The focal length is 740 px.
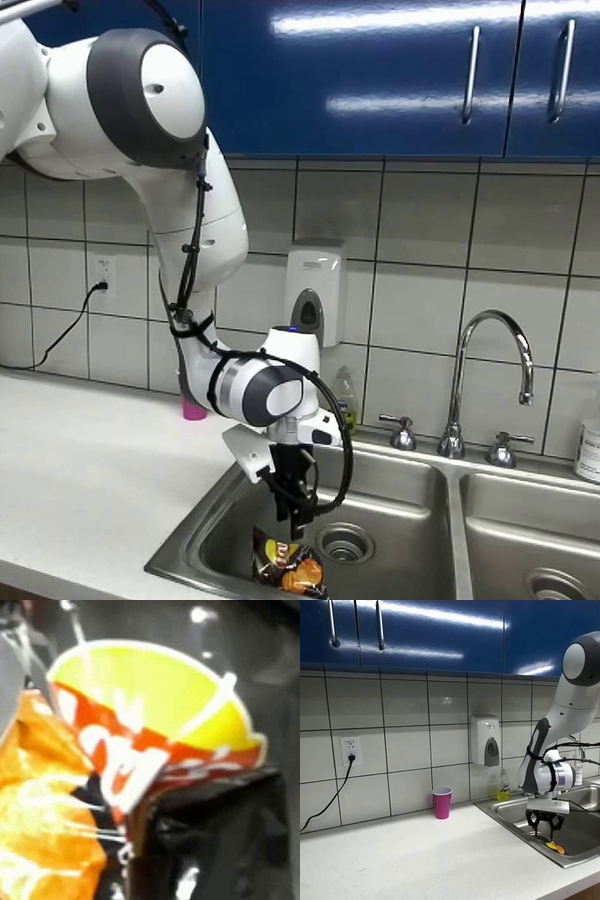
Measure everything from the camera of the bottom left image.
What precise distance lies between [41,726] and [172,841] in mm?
49

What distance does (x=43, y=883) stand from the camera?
0.693 feet

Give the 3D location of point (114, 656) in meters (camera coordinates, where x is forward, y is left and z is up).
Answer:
(0.157, 0.008, 0.019)

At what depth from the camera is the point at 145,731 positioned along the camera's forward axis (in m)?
0.157

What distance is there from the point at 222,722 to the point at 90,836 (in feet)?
0.216

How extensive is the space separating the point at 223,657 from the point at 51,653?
0.037 meters

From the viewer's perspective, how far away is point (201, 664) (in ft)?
0.514

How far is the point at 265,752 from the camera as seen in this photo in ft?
0.548

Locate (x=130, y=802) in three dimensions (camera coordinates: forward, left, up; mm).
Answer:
(162, 4, -12)

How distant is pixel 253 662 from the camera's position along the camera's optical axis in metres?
0.159

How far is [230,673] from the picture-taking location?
0.158 m

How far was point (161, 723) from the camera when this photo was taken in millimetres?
157

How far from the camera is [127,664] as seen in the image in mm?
157

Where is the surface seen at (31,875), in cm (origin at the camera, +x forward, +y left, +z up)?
(21.1, 3.4, -3.6)

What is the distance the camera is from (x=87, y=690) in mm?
159

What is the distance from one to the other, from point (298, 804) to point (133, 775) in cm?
10.3
